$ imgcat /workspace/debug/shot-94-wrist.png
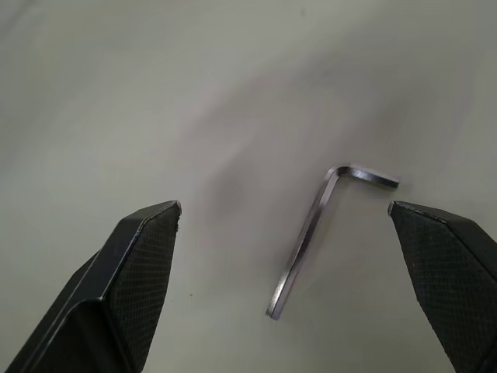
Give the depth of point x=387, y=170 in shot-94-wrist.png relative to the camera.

~121 mm

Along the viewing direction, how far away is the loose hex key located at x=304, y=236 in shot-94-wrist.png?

~124 mm

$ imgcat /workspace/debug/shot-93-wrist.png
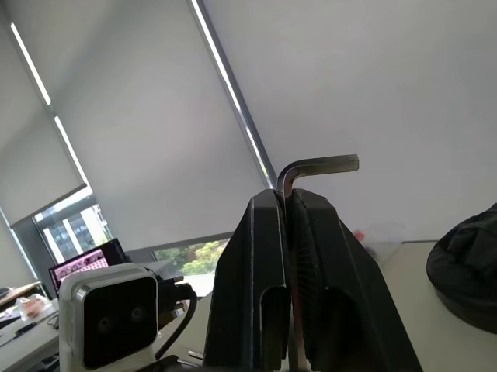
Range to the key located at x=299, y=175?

~99 mm

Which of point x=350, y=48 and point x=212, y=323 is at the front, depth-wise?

Point x=212, y=323

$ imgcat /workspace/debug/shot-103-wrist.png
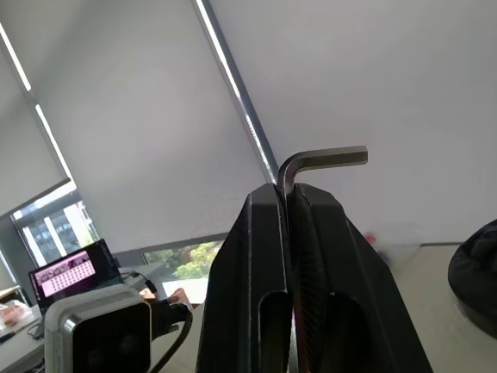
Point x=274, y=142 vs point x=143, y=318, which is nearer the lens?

Point x=143, y=318

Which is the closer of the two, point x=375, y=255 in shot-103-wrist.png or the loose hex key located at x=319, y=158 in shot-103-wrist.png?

Point x=375, y=255 in shot-103-wrist.png

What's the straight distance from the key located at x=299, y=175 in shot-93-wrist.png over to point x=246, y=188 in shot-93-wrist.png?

~910 mm

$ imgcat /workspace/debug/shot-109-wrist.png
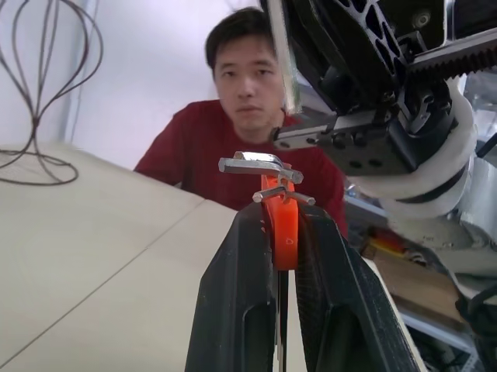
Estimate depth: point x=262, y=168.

~91 mm

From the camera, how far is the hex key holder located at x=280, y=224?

~80 mm

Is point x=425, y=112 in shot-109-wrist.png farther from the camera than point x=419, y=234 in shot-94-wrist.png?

Yes

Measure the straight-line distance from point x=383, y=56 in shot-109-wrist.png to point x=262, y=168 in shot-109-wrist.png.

~59 mm

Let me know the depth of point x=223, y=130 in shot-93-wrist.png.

~985 mm

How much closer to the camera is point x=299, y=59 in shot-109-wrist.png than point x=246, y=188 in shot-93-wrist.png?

899 mm

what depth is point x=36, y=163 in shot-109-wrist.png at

~556 mm

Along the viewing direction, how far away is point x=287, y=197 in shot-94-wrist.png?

~130 mm

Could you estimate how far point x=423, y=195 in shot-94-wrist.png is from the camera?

~114 mm

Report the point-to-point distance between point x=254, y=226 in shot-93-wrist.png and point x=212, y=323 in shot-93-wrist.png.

~24 mm

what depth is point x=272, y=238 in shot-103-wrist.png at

~70 mm

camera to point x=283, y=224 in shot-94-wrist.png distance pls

~127 mm

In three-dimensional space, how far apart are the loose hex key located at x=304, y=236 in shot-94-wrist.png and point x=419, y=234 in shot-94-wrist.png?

~47 mm

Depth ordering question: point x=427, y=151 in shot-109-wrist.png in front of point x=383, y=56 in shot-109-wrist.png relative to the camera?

No

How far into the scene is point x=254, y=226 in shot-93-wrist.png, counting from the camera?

~72 mm

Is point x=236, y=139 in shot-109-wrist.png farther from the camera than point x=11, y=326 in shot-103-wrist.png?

No

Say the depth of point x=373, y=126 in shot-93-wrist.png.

~673 mm

